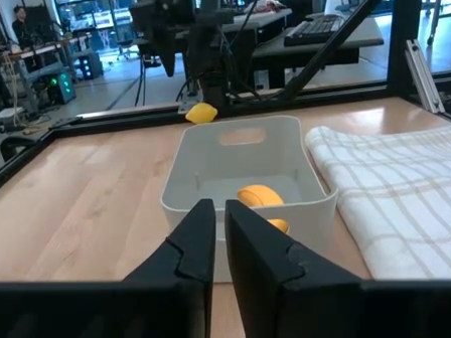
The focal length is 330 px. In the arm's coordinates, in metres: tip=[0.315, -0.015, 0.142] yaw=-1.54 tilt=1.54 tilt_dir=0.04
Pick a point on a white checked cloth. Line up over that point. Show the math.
White checked cloth: pixel (423, 181)
Going straight down, the gripper lands: below the image
Error right in the image ≈ 0.214 m
Error up in the image ≈ 0.210 m
Image right, in the arm's axes = (cos(yaw), sin(yaw)) = (cos(-1.54), sin(-1.54)) = (0.031, -1.000)
Image up, in the arm's axes = (-sin(yaw), cos(yaw)) = (1.000, 0.031)
Move = error right × image right + error up × image up = 0.214 × (0.031, -1.000) + 0.210 × (1.000, 0.031) = (0.217, -0.207) m
Target = tip + move = (0.315, -0.015) + (0.217, -0.207) = (0.532, -0.222) m
Distance to move = √(0.217² + (-0.207)²) = 0.300 m
Already lined up (within 0.02 m)? 0.300 ≥ 0.02, so no
